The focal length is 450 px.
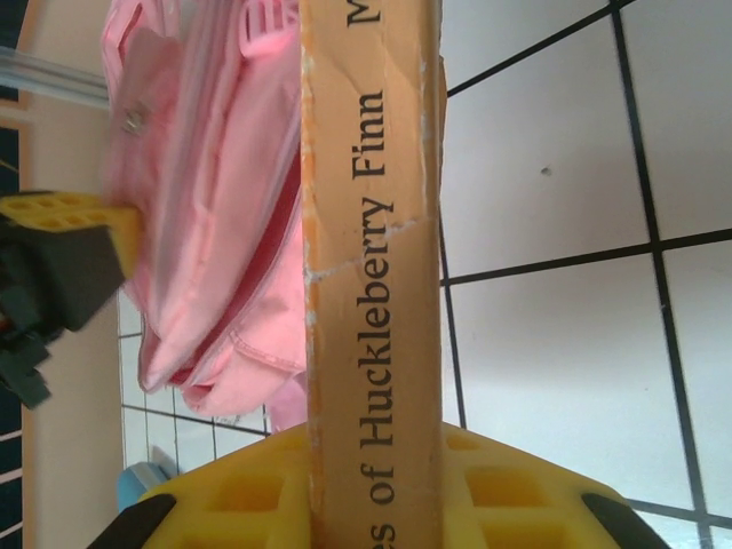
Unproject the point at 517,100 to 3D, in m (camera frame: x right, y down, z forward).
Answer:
(0.072, -0.085, 0.214)

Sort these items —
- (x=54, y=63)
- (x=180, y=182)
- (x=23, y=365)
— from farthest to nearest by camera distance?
1. (x=54, y=63)
2. (x=180, y=182)
3. (x=23, y=365)

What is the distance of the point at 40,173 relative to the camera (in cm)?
70.2

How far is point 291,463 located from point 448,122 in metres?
0.212

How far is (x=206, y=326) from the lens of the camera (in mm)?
253

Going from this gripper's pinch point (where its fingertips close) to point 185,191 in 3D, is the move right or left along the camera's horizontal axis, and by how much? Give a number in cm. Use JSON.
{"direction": "left", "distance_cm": 9.3}

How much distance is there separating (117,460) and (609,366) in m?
0.759

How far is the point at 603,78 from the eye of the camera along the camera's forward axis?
0.610 ft

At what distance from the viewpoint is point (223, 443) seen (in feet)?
1.412

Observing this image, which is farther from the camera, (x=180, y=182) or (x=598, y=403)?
(x=180, y=182)

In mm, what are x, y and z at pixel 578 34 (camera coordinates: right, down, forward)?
(92, -106, 193)

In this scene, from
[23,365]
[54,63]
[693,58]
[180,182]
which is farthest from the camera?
[54,63]

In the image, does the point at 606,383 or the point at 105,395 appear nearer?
the point at 606,383

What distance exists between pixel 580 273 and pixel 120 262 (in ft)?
0.742

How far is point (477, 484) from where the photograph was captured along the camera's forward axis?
2.75 inches

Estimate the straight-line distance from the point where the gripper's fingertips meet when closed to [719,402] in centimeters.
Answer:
13.9

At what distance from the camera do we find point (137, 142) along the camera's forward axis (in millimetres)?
240

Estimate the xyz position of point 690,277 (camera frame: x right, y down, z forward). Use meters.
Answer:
(0.119, -0.001, 0.165)

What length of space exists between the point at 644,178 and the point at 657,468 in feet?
0.367

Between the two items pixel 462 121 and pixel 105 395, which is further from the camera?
pixel 105 395

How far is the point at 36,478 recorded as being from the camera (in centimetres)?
64.2

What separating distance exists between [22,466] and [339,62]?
0.807 metres

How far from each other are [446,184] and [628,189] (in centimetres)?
9.0

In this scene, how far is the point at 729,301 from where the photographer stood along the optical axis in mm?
156

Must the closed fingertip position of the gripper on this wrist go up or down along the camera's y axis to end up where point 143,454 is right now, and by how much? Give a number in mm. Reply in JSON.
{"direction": "down", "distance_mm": 200}

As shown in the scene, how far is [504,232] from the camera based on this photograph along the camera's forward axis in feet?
0.717

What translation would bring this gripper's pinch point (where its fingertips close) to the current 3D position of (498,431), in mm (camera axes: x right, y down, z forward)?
(63, 40, 128)
